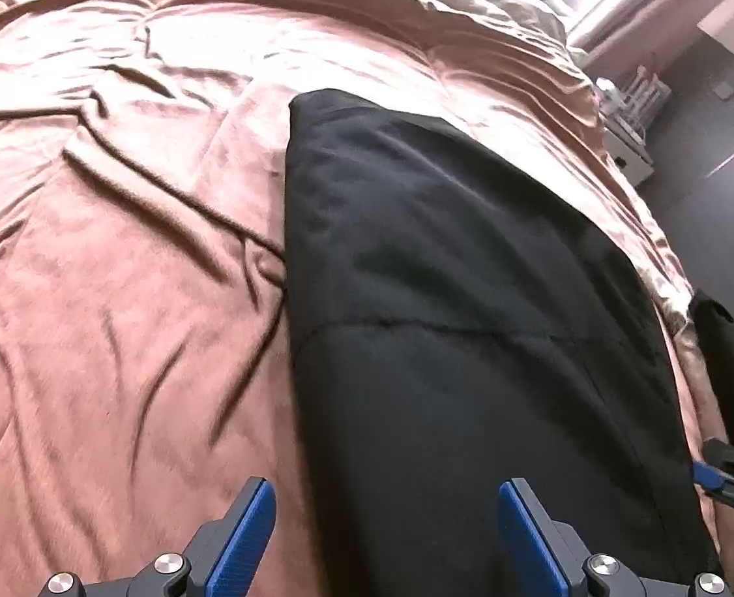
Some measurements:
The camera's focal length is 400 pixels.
Which has the larger depth value, the black garment @ (x=464, y=342) or pixel (x=539, y=239)?
Answer: Pixel (x=539, y=239), I'd say.
what depth is the wrinkled pink-brown bedspread @ (x=53, y=289) at
Report lengths in mm. A rough figure will do.
Answer: Looks like 151 mm.
Report the depth value at pixel (x=307, y=265). Report lengths in mm. A rough figure will do.
Answer: 171 mm from the camera.
Range to pixel (x=416, y=106) (mm)? A rough figure will do.
Answer: Its depth is about 433 mm.
